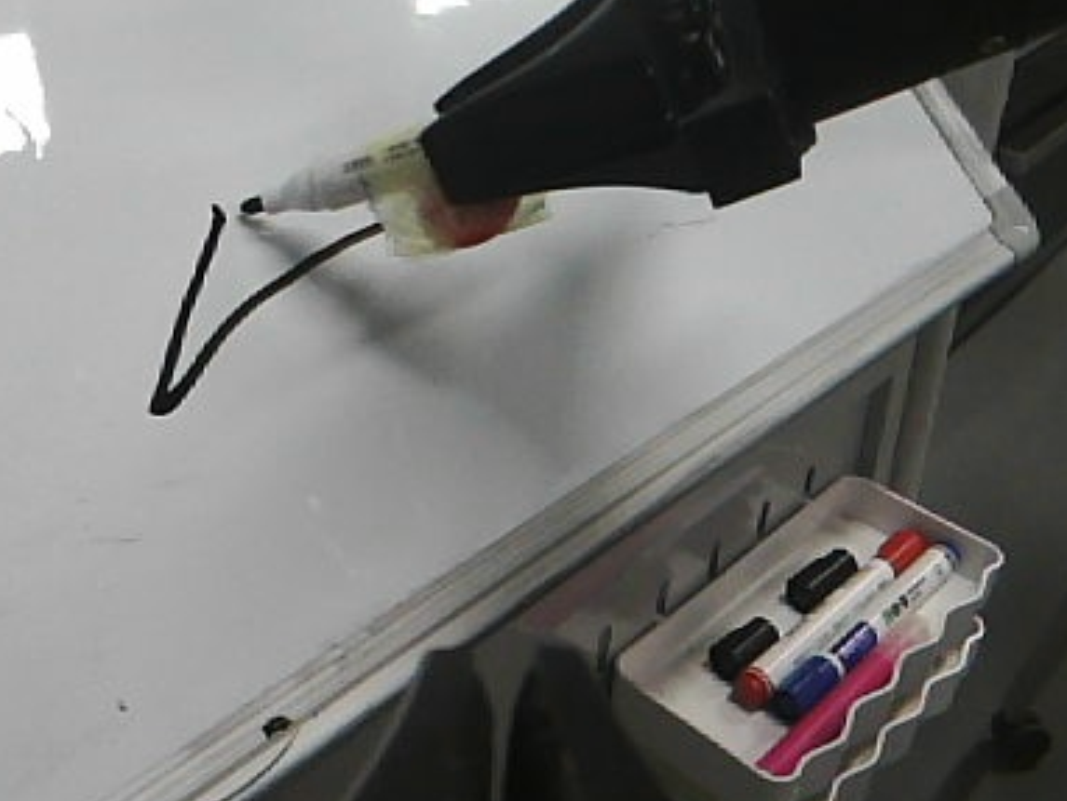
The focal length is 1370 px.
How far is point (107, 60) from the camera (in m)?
0.375
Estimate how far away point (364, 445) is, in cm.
37.6
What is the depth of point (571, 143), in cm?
33.8
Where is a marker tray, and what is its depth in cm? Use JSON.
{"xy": [702, 740], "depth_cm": 53.7}
